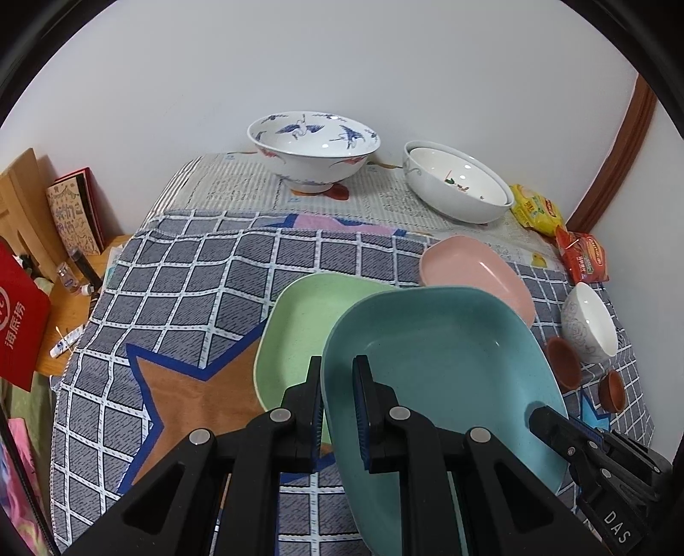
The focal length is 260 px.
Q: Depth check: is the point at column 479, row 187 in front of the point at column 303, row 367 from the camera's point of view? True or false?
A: false
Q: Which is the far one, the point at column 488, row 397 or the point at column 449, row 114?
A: the point at column 449, row 114
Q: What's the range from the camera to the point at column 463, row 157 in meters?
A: 0.403 m
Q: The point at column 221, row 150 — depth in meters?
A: 0.385 m
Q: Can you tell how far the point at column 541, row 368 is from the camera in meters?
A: 0.125 m
